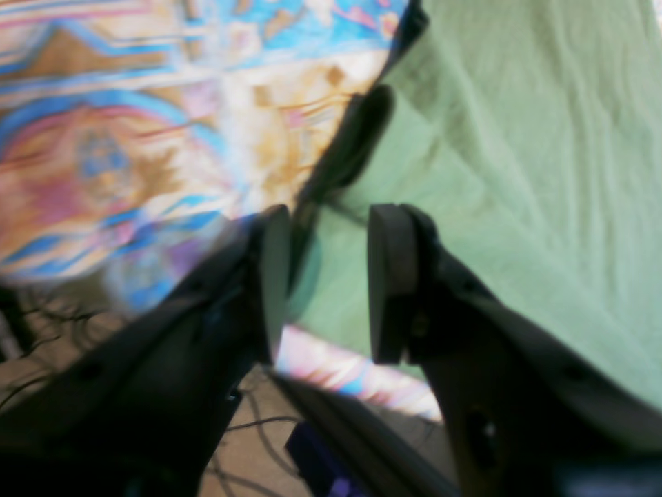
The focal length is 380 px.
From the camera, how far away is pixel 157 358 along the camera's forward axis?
6.5cm

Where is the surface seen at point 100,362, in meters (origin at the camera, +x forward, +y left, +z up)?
(0.062, 0.038, -0.019)

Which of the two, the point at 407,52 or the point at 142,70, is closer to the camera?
the point at 142,70

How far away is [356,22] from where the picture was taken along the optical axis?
159 mm

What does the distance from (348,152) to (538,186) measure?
0.434 feet

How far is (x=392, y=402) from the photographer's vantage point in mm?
205

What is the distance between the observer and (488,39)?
20.1 cm

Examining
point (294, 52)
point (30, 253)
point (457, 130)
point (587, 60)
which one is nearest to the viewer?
point (30, 253)

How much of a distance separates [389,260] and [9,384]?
0.92 m

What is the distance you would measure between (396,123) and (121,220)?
11.7 centimetres

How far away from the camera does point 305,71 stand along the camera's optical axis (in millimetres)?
152

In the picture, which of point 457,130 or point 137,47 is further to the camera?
point 457,130

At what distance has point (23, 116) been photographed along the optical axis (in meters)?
0.11

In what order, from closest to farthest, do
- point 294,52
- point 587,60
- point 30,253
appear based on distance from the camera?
point 30,253
point 294,52
point 587,60

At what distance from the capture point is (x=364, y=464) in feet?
1.44

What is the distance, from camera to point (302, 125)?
154mm

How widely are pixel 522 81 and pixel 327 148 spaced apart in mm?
138

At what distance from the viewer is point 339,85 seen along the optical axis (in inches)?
6.28

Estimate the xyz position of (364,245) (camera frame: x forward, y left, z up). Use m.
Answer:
(0.172, -0.015, 0.001)

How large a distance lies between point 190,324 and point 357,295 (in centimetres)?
11.0

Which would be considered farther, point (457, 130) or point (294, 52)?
point (457, 130)

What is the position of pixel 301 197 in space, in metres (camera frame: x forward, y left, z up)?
(0.159, 0.013, 0.022)

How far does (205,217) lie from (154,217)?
0.02 meters
